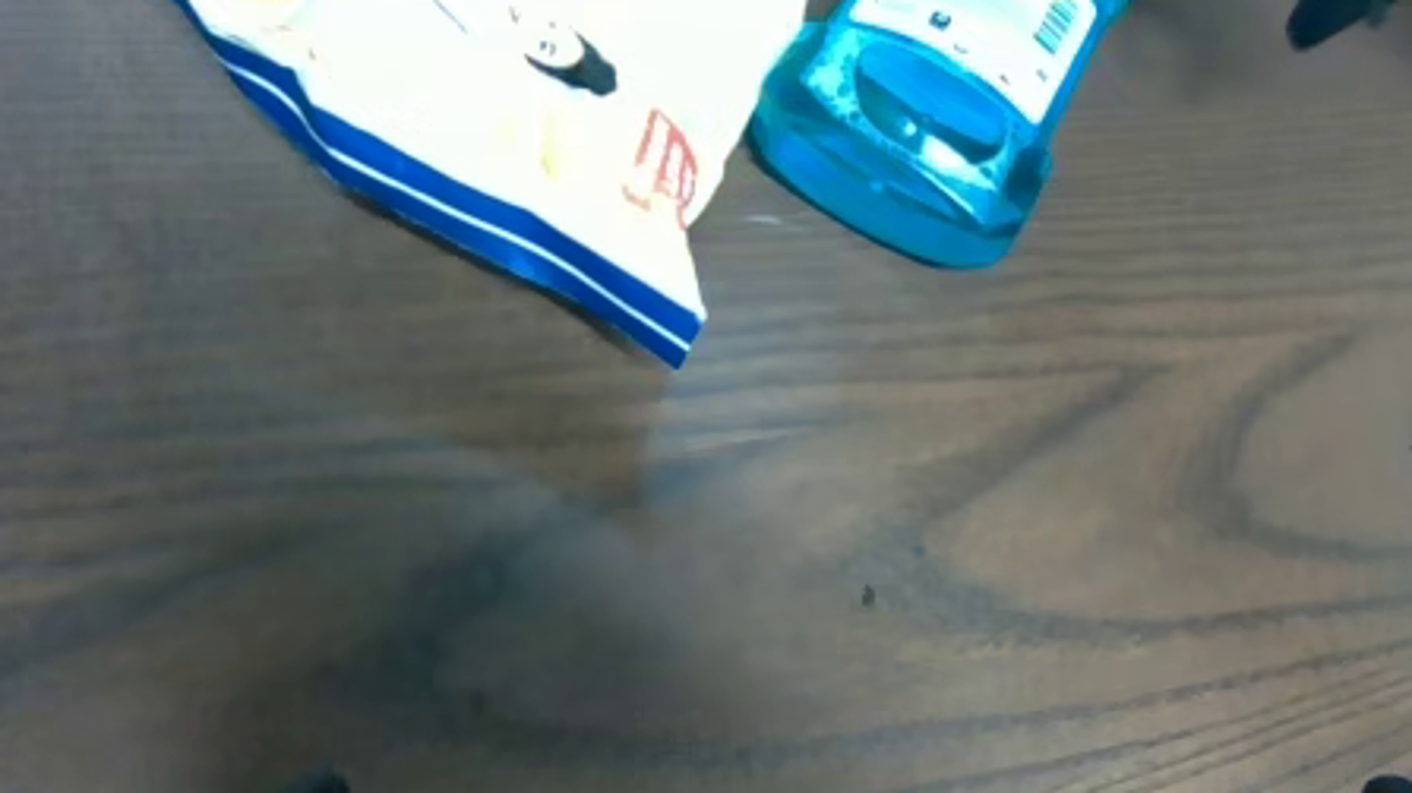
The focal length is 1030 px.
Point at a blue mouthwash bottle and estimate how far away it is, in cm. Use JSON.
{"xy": [917, 93], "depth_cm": 26.0}
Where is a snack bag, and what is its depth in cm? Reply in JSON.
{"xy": [510, 58], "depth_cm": 20.5}
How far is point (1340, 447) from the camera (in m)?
0.30
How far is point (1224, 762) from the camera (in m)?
0.25
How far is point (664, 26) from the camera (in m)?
0.24
